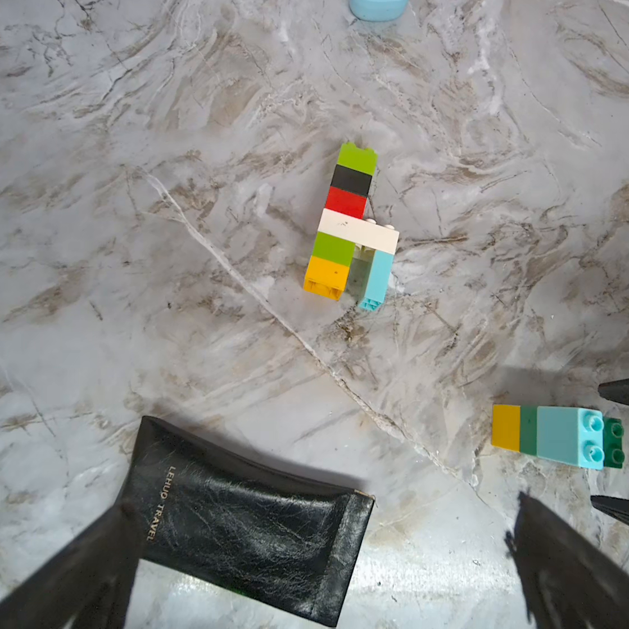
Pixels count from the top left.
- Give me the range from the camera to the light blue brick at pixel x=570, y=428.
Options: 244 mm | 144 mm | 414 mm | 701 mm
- 244 mm
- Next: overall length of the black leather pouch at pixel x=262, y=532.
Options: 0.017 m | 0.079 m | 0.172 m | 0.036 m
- 0.172 m
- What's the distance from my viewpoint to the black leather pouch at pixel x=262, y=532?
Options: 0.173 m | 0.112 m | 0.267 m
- 0.267 m
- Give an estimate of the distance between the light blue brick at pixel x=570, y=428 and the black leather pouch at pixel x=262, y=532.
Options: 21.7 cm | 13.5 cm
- 21.7 cm
